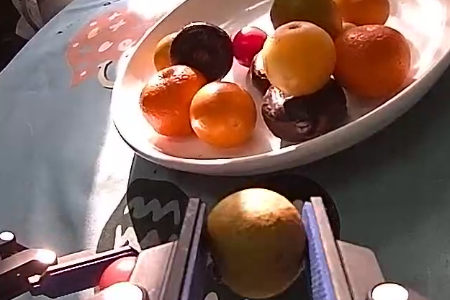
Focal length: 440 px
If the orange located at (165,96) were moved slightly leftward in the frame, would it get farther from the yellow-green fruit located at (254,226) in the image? yes
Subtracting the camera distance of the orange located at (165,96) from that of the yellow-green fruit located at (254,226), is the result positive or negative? negative
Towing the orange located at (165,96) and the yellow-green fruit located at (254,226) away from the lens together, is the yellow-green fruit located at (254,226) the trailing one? yes
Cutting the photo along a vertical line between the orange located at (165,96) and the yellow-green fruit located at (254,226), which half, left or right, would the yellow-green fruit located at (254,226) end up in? right
